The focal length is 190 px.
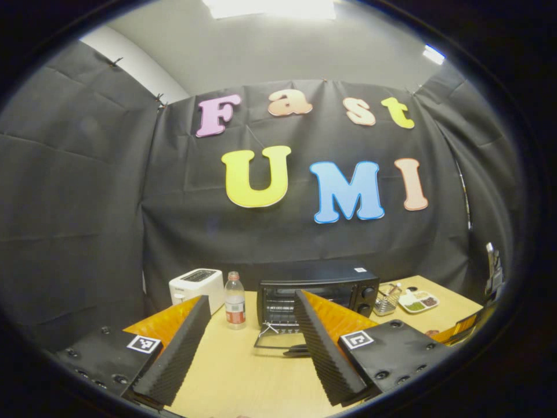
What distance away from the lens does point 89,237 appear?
458mm

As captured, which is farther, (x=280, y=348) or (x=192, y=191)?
(x=192, y=191)

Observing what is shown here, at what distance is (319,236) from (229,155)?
2.158ft

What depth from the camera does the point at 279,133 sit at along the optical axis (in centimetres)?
94.8

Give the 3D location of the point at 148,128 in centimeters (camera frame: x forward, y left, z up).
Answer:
(93.6, 86.8, 65.3)

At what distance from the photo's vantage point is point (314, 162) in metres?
0.91

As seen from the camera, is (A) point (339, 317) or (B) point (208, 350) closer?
(A) point (339, 317)

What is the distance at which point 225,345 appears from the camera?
0.39m

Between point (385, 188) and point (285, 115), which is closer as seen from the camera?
point (385, 188)

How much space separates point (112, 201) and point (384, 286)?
1354mm

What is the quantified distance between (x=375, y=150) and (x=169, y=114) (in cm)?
142.8

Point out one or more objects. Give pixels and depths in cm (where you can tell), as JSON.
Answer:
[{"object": "white toaster", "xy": [196, 285], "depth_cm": 50.6}, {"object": "plastic bottle", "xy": [235, 302], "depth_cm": 48.0}, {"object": "black electric oven", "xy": [318, 289]}]

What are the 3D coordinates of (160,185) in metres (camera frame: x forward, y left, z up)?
(0.915, 0.680, 0.162)

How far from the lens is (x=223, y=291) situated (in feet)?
2.22

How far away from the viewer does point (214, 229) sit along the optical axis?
2.844 ft

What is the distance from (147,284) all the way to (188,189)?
0.71 metres

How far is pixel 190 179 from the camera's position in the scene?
925 mm

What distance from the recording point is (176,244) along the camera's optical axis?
0.86 m
